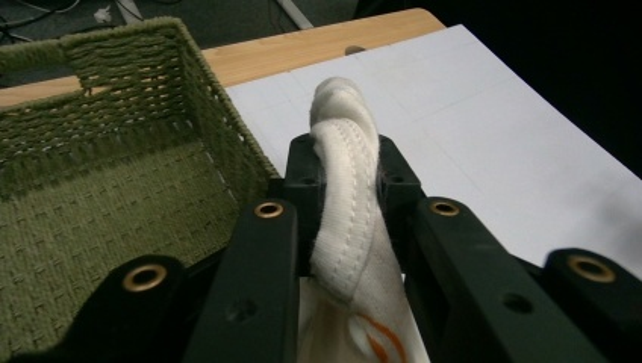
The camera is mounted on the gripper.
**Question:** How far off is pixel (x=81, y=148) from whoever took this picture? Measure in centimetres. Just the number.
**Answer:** 32.0

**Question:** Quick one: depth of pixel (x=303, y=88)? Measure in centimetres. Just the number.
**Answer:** 45.0

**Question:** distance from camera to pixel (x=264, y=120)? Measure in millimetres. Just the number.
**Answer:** 405

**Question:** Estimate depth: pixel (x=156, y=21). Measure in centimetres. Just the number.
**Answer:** 27.6

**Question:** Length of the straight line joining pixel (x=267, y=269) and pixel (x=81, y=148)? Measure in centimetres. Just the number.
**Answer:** 34.8

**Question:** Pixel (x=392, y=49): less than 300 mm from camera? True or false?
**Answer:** false

